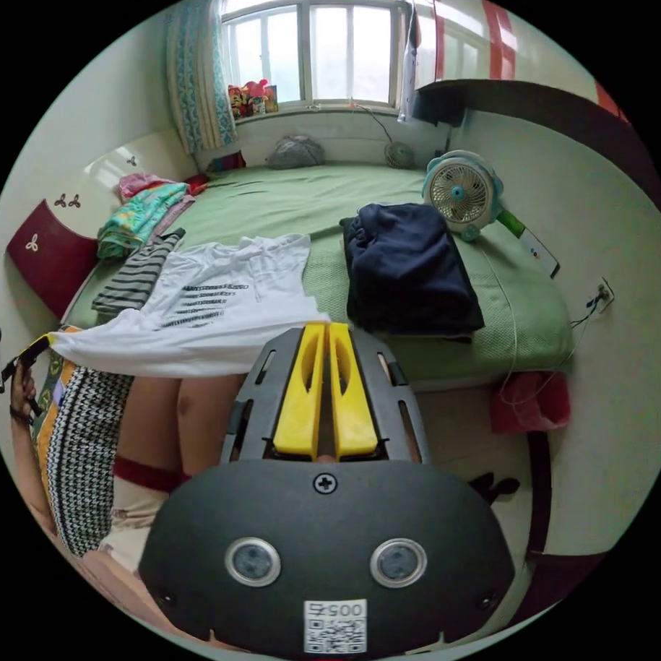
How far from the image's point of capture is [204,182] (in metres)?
1.007

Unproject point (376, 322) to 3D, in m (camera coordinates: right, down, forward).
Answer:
(0.073, -0.013, 0.317)

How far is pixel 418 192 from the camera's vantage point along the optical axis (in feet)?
2.533

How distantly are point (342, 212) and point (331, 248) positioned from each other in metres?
0.229

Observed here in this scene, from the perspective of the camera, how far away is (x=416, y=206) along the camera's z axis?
0.402 metres

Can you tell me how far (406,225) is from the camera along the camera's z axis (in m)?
0.383

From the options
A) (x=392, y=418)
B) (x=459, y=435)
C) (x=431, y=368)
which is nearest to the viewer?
(x=392, y=418)

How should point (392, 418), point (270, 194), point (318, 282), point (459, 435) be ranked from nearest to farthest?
point (392, 418), point (318, 282), point (459, 435), point (270, 194)

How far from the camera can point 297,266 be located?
46.7 cm

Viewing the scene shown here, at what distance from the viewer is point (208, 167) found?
44.58 inches

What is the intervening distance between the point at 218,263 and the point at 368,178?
0.906m

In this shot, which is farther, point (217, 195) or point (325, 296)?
point (217, 195)

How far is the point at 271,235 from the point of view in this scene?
0.566 meters

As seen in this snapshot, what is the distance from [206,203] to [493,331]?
1310 mm

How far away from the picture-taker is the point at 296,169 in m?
1.064

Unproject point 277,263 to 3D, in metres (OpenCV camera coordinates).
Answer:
(-0.132, -0.168, 0.479)

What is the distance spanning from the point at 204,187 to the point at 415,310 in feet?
4.809

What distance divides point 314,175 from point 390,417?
1285 mm

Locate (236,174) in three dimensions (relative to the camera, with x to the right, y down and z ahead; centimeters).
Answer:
(-67.7, -111.6, 109.7)

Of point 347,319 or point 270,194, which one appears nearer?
point 347,319

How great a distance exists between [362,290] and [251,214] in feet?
2.073

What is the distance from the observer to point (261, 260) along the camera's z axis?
486 mm
